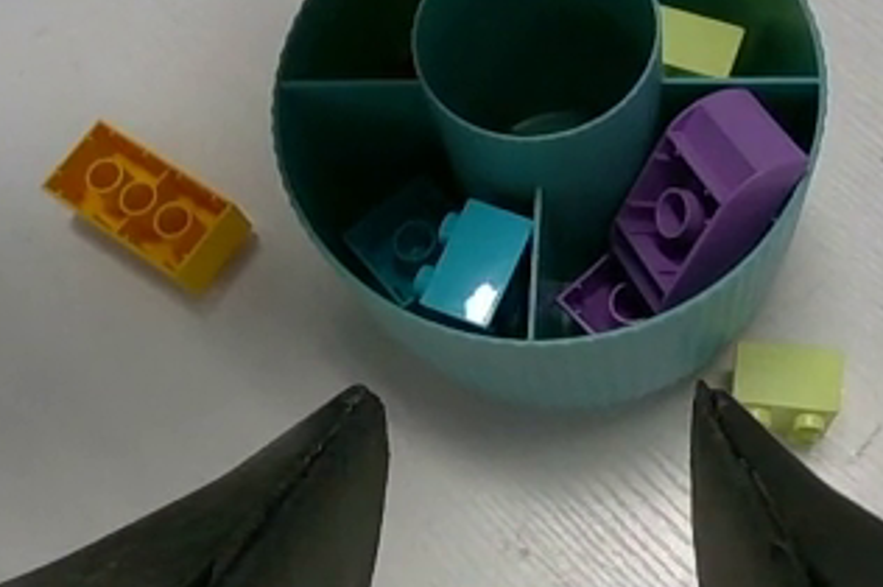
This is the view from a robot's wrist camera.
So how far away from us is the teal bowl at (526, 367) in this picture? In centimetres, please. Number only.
28.8

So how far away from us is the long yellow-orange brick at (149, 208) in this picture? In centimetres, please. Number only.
37.2

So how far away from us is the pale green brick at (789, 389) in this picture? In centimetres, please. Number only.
32.7

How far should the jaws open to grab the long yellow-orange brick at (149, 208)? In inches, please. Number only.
1.3

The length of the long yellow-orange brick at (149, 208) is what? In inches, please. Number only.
2.8

